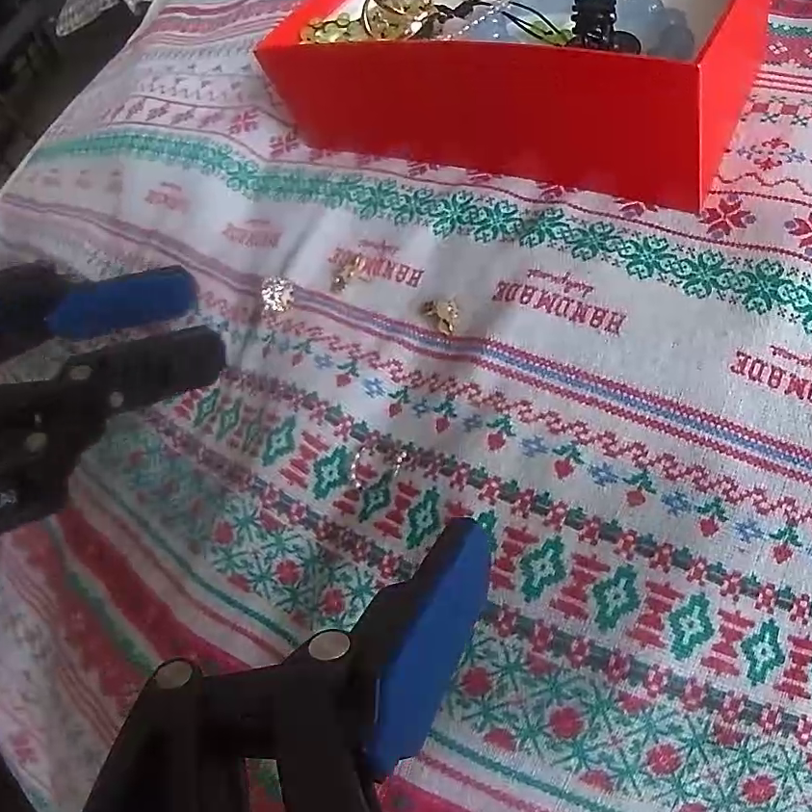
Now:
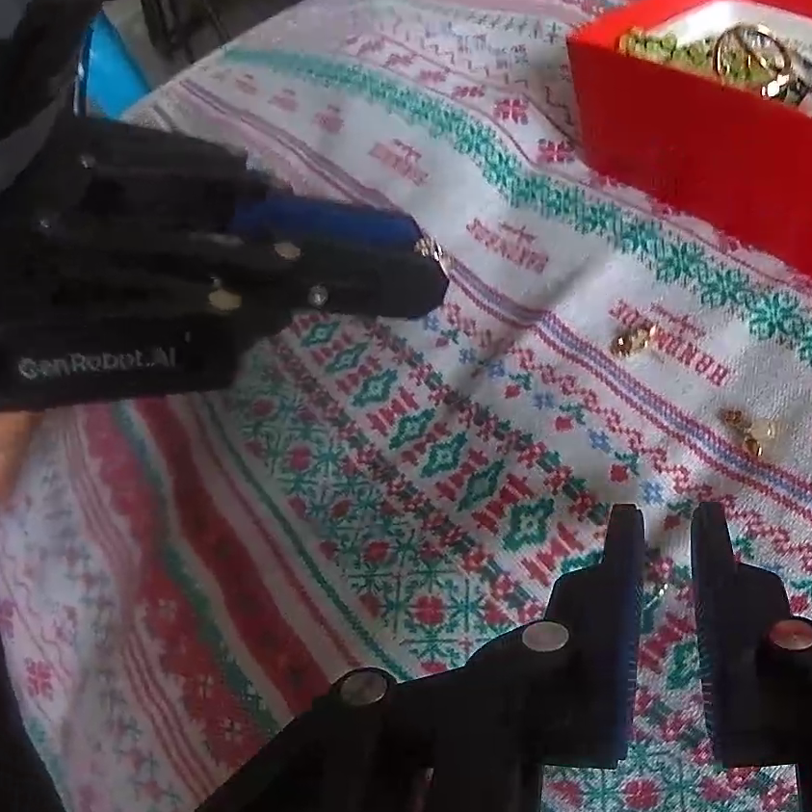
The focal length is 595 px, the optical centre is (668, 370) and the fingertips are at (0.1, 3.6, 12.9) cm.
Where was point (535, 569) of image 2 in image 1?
[292, 476]
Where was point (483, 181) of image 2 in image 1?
[228, 191]
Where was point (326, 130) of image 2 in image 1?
[113, 194]
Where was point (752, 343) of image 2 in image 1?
[438, 242]
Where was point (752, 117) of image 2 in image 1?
[402, 59]
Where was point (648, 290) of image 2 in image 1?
[355, 230]
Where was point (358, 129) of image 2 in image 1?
[135, 183]
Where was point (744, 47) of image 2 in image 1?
[379, 3]
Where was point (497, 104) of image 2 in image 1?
[232, 122]
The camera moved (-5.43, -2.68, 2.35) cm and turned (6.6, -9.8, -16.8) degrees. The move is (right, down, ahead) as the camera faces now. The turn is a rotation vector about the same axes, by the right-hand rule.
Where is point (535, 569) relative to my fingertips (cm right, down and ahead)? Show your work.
In image 1: (292, 476)
Lens distortion: too large to triangulate
Depth ≈ 13.1 cm
Right of the camera ≈ -3.1 cm
Down from the camera ≈ 4.7 cm
From the fingertips = (right, down, depth) - fingertips = (-3.1, 4.7, 13.1) - (0.1, 3.6, 12.9) = (-3.2, 1.1, 0.2) cm
Between the fingers? maybe
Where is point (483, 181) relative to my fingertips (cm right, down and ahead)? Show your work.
In image 1: (228, 191)
Lens distortion: too large to triangulate
Depth ≈ 20.4 cm
Right of the camera ≈ -6.8 cm
Down from the camera ≈ -7.0 cm
From the fingertips = (right, down, depth) - fingertips = (-6.8, -7.0, 20.4) - (0.1, 3.6, 12.9) = (-6.9, -10.6, 7.5) cm
Between the fingers? no
